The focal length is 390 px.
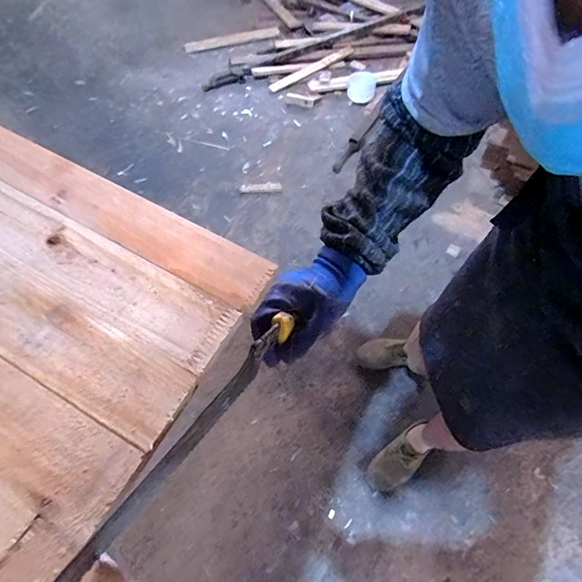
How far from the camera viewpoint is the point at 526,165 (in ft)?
4.325

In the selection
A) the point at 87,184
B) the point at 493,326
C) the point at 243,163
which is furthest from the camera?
the point at 243,163

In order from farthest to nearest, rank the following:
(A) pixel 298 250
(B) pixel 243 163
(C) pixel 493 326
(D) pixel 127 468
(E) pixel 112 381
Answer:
(B) pixel 243 163
(A) pixel 298 250
(C) pixel 493 326
(E) pixel 112 381
(D) pixel 127 468

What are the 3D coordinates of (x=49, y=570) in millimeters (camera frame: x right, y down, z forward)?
(-138, 160, 221)

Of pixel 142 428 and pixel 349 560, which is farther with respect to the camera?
pixel 349 560

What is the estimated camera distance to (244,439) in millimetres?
1055

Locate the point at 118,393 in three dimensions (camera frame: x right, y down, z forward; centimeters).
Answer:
(-12.0, 7.1, 26.9)

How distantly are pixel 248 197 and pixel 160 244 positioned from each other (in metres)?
1.113

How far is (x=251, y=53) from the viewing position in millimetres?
1626

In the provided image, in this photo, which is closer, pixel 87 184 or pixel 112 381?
pixel 112 381

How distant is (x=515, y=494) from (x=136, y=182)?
1.517m

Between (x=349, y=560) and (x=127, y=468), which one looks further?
(x=349, y=560)

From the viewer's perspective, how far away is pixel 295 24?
1683 mm

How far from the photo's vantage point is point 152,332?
11.38 inches

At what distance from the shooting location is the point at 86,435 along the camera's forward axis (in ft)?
0.839

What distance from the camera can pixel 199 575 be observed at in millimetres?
892

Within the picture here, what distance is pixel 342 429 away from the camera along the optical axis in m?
1.053

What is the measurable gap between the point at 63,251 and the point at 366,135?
1.347 m

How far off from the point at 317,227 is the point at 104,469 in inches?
45.81

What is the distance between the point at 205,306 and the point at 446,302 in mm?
536

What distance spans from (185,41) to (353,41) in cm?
70.9

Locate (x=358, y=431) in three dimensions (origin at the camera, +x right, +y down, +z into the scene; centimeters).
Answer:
(18.3, 38.3, 105.1)

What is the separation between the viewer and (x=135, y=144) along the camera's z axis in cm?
146.3
